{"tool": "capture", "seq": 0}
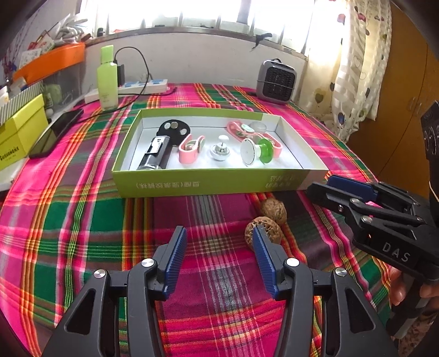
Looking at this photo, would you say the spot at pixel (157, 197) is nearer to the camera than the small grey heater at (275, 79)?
Yes.

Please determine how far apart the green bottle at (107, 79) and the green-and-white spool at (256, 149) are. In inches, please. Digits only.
13.5

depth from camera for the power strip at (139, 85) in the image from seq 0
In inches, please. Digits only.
14.3

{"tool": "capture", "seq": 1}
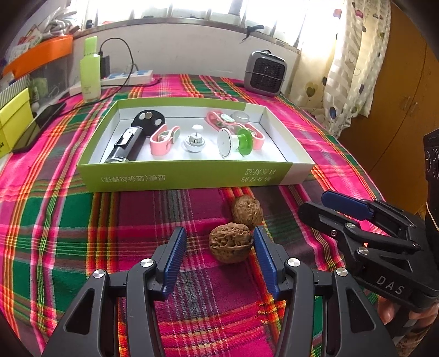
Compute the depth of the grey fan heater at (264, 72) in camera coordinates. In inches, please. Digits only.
15.1

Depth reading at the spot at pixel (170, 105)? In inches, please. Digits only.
8.8

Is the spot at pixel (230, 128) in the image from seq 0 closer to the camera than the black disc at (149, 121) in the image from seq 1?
No.

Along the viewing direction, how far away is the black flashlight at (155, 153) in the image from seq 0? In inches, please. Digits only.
6.6

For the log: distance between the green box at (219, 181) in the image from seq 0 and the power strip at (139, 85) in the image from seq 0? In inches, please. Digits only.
15.8

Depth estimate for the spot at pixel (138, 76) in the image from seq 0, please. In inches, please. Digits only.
18.8

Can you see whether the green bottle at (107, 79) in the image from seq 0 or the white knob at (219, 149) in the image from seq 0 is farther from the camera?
green bottle

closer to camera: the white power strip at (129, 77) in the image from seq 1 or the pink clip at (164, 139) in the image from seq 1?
pink clip

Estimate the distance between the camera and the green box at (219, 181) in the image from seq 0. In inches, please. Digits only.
6.2

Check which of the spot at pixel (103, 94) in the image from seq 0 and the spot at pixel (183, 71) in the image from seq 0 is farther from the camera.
spot at pixel (183, 71) in the image from seq 0

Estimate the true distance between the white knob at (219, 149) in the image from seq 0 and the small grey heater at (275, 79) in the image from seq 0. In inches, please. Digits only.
14.6

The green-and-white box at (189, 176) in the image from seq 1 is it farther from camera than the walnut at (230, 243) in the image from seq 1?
Yes.

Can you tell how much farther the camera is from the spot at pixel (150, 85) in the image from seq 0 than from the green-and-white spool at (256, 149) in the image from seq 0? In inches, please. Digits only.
6.6

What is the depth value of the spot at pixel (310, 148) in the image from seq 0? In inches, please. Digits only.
8.3

